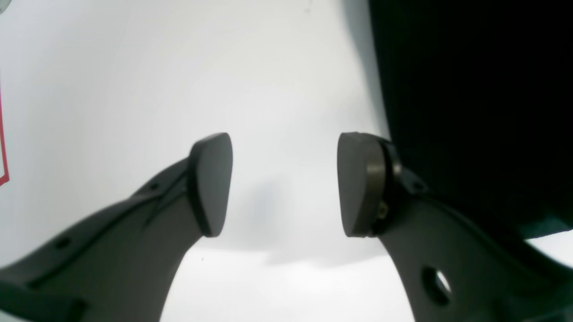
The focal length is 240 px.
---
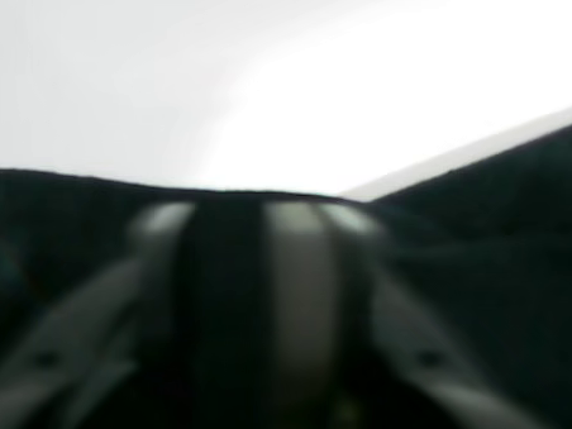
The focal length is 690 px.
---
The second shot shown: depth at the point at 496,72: 15.8 cm
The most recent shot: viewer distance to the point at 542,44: 15.8 cm
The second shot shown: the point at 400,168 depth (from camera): 15.6 cm
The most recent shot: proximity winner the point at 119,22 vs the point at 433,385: the point at 433,385
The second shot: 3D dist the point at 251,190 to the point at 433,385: 8.3 cm
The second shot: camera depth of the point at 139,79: 15.8 cm
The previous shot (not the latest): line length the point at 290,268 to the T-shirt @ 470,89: 18.6 cm
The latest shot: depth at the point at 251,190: 15.5 cm
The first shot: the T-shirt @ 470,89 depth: 16.7 cm
